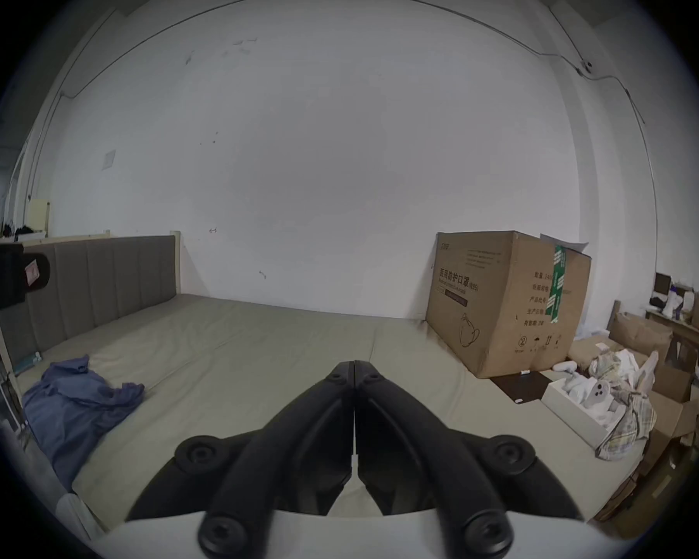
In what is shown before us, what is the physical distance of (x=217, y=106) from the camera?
3.072 ft

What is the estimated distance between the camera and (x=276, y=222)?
109.9 centimetres

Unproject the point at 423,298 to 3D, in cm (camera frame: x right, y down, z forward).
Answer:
(41.5, 11.0, 118.5)

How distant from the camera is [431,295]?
1152mm

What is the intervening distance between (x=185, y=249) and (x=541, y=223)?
228.9 cm

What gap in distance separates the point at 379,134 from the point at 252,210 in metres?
0.81

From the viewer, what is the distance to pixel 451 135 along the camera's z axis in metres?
1.01

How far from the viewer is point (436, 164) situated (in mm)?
1049

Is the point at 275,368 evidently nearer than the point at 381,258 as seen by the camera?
Yes

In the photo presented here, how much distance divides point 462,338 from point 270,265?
0.99 m

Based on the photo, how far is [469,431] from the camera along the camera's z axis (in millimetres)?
385

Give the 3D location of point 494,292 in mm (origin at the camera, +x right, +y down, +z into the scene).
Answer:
(471, 44, 616)

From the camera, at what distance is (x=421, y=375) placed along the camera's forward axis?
63.7 centimetres

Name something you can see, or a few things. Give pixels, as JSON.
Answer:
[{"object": "white box", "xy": [572, 413]}, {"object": "checked cloth", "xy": [629, 415]}]

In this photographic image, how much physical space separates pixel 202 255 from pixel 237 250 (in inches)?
9.70

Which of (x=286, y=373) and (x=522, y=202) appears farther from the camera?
(x=522, y=202)

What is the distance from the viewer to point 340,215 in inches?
43.46

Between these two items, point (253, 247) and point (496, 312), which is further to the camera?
point (253, 247)
